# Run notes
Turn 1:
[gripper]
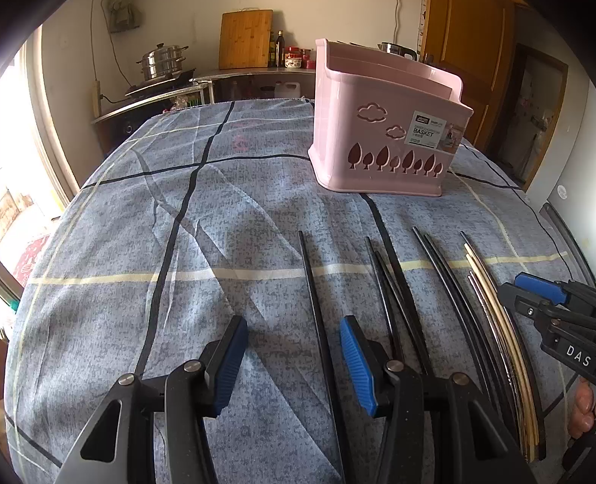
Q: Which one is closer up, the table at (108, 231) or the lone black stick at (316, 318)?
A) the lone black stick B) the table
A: A
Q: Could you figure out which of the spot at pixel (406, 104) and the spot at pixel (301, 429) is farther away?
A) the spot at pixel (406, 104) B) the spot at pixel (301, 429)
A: A
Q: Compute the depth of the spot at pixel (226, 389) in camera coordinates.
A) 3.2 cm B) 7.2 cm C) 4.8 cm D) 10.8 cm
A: B
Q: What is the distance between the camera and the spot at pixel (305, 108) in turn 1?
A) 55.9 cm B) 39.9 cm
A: B
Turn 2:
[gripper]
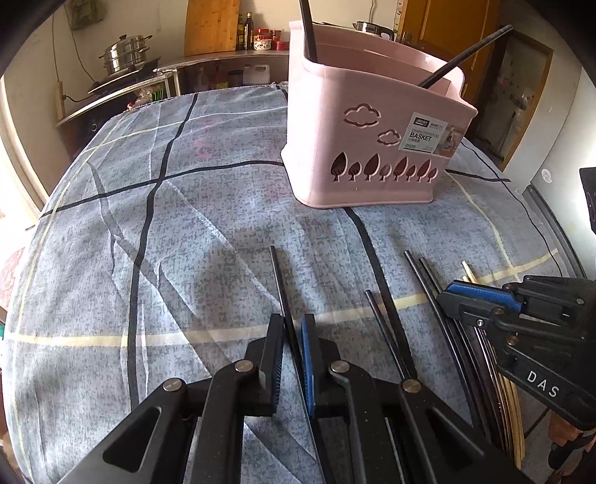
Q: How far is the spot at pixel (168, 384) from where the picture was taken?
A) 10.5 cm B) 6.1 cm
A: B
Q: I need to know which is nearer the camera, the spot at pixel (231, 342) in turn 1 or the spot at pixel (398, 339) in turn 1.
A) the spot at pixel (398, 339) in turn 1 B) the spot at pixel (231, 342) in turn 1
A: B
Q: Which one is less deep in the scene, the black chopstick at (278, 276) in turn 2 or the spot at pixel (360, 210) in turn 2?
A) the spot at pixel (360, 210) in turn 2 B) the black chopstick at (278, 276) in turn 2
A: B
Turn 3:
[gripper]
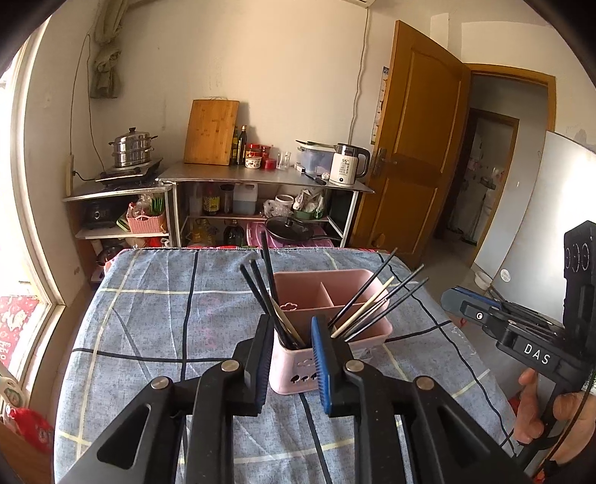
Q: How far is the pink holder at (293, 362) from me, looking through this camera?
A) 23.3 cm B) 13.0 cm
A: A
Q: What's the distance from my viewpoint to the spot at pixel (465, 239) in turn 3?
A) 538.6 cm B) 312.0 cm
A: B
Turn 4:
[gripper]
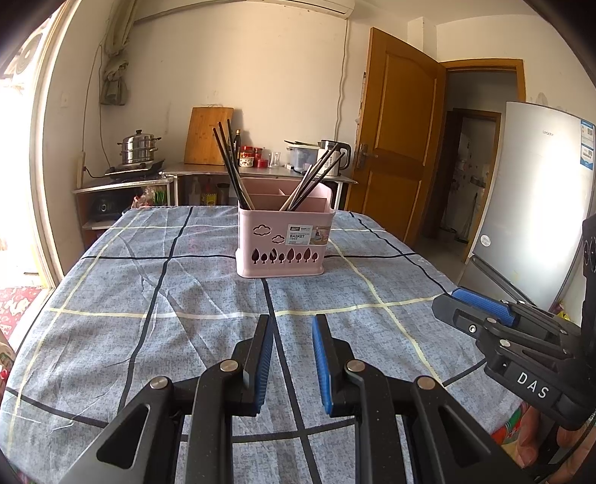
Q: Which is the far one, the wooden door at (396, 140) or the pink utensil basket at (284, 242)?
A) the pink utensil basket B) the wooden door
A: B
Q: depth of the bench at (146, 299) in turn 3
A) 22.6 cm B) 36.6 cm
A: B
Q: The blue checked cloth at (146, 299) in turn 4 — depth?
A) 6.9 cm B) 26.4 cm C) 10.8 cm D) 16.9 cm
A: B
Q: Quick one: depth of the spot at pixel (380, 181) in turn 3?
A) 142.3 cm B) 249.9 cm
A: A
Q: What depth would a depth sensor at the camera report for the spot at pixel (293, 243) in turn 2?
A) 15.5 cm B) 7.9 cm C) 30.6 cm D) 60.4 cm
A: A
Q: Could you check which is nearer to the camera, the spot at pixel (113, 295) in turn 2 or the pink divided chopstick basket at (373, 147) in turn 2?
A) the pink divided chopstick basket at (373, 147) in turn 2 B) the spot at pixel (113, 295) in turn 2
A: B
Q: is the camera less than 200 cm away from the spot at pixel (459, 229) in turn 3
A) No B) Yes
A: A
